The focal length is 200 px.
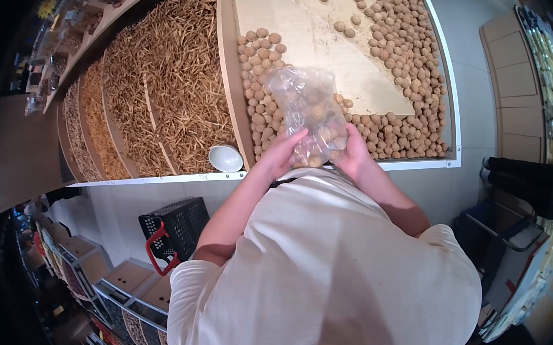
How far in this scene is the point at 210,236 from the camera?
403 mm

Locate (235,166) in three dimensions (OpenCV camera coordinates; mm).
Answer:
(-133, -20, 631)

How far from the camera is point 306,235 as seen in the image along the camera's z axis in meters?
0.28

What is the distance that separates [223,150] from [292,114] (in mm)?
249

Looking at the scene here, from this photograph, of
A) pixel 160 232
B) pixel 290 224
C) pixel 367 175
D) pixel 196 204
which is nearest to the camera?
pixel 290 224

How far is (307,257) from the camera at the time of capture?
245 millimetres

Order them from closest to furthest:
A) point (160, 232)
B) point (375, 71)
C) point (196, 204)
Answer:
point (375, 71)
point (160, 232)
point (196, 204)

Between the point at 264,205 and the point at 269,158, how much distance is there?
0.11 metres

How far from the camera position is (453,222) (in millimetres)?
1123

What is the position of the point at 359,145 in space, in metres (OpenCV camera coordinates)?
(0.182, -0.059, 0.408)

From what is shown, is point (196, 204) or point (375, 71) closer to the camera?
point (375, 71)

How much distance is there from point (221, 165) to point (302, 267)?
45.6 centimetres

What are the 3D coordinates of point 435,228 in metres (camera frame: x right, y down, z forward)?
(0.275, 0.098, 0.255)

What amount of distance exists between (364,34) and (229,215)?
637 mm

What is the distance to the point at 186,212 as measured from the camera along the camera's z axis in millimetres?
1325

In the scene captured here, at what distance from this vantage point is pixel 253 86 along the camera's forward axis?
556mm

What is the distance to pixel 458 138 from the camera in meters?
0.45

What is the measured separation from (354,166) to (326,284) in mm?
277

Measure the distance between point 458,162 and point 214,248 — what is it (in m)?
0.78

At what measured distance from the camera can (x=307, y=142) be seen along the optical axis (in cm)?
46.5

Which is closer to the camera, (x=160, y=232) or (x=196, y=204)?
(x=160, y=232)

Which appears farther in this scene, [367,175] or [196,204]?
[196,204]

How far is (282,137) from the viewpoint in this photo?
18.87 inches
